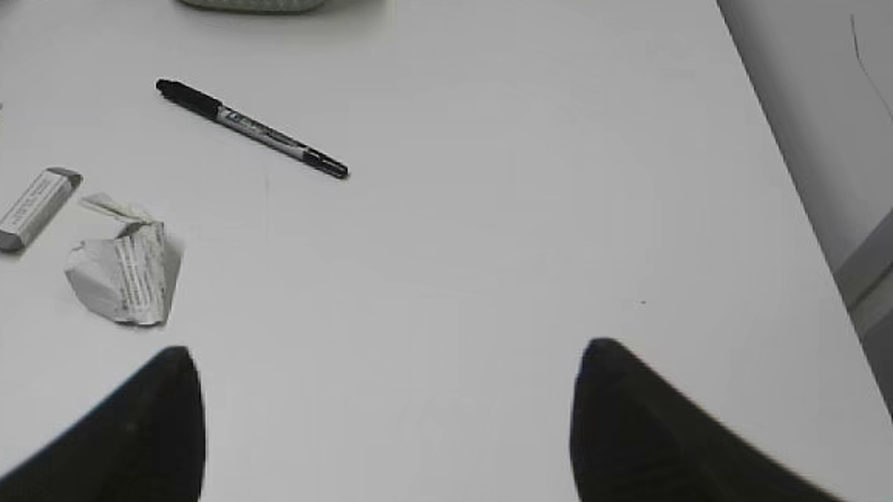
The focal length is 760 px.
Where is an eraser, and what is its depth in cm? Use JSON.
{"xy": [53, 187], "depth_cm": 42.0}
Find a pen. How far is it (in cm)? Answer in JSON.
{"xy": [179, 94], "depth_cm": 47.5}
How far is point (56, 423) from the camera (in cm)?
34.8
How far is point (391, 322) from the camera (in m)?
0.39
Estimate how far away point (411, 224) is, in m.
0.43
